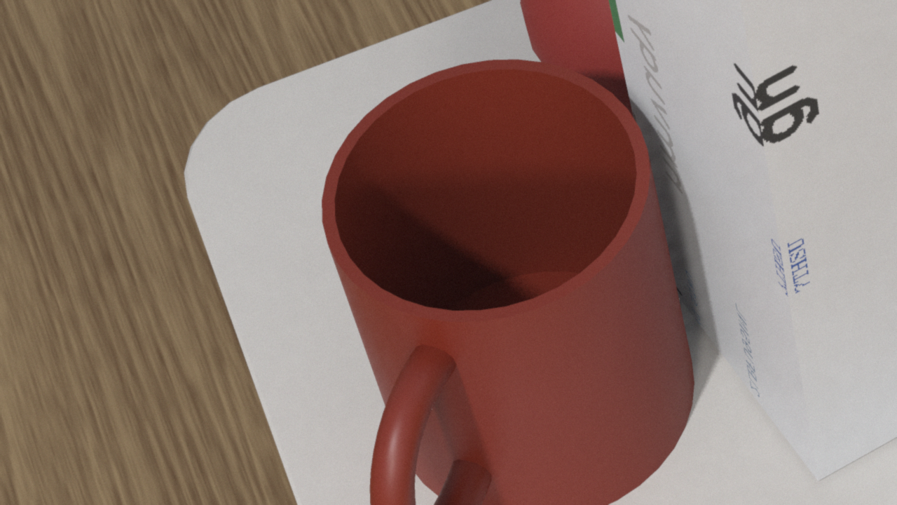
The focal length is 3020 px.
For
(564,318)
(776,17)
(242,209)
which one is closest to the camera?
(776,17)

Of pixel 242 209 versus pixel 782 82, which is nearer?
pixel 782 82

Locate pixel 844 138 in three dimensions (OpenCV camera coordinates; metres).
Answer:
(0.081, -0.023, 0.620)

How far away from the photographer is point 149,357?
3.839 ft

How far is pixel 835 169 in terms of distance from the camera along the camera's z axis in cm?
62.5

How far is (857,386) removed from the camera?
0.69m

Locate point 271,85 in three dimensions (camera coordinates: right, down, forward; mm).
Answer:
(-48, -45, 814)

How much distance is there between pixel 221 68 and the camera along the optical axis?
125.5 cm

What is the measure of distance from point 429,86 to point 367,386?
0.296 ft

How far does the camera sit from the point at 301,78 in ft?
2.67

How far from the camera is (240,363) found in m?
1.16

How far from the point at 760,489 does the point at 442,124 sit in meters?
0.11

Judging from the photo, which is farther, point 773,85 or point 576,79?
point 576,79

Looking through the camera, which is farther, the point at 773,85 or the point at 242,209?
the point at 242,209

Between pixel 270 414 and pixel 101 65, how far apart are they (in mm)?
544

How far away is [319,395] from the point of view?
74.8cm

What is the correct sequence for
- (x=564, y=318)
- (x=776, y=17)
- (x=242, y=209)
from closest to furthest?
(x=776, y=17)
(x=564, y=318)
(x=242, y=209)

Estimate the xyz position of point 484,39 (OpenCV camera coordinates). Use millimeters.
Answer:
(10, -57, 810)

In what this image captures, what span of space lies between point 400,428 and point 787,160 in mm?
104

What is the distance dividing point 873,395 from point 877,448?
0.02 metres

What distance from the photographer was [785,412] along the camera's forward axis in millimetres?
702

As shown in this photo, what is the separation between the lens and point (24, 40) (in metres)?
1.29
